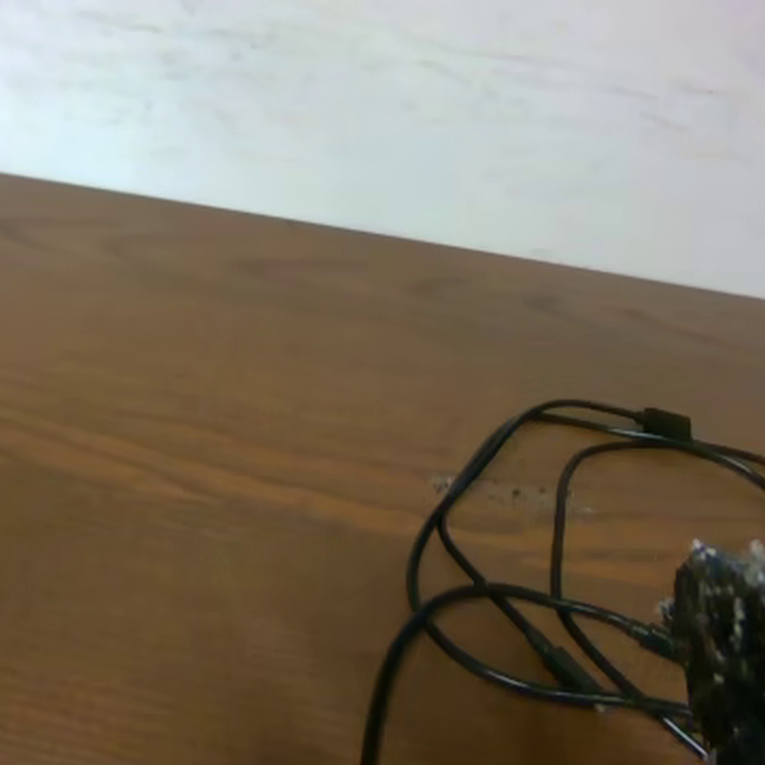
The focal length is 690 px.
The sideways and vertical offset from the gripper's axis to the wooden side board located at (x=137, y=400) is 4 inches left and 4 inches down.
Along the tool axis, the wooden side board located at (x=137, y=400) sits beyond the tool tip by 10 inches.
